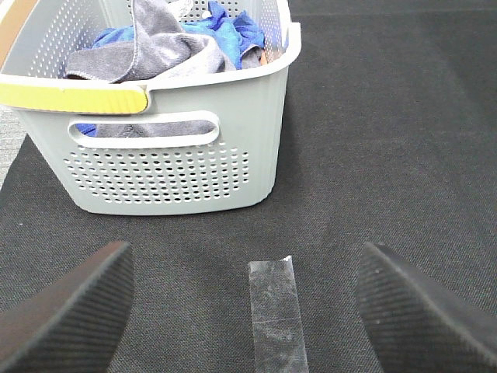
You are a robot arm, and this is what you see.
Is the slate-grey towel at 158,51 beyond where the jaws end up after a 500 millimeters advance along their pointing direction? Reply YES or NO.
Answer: NO
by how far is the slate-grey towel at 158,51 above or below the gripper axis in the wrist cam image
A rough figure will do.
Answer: up 43 millimeters
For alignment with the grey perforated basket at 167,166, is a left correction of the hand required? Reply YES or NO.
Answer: YES
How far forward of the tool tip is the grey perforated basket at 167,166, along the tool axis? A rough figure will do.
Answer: about 236 millimeters
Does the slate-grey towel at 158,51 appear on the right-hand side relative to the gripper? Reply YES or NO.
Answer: NO
